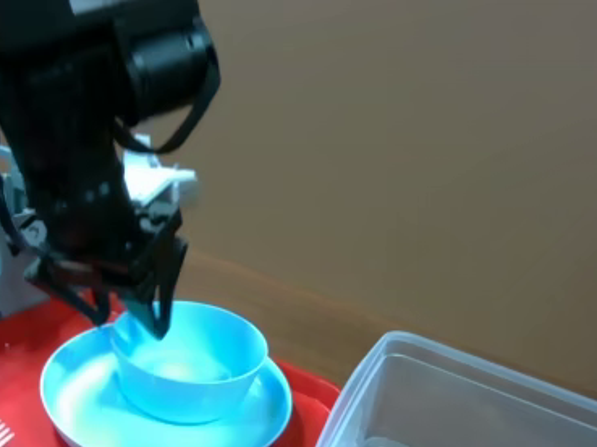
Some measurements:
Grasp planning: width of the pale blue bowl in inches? 4.3
